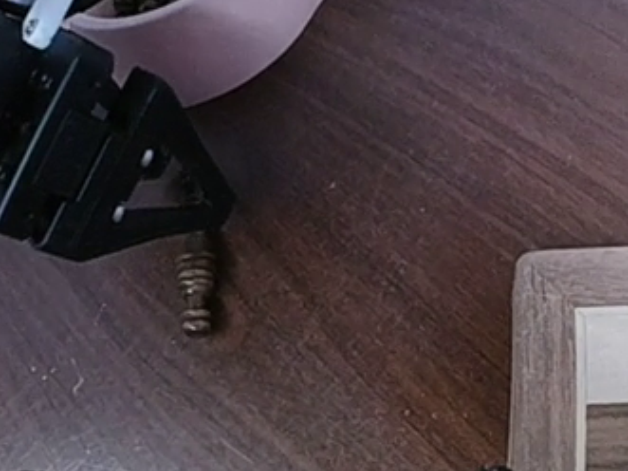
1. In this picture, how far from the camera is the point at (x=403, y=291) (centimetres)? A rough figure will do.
25 centimetres
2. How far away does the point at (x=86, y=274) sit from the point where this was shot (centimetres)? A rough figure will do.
29 centimetres
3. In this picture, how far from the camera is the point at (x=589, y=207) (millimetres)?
246 millimetres
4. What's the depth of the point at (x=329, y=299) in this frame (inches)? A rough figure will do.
10 inches
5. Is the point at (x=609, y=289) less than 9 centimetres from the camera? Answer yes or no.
no
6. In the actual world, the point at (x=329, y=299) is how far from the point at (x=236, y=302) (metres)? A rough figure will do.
0.04 metres
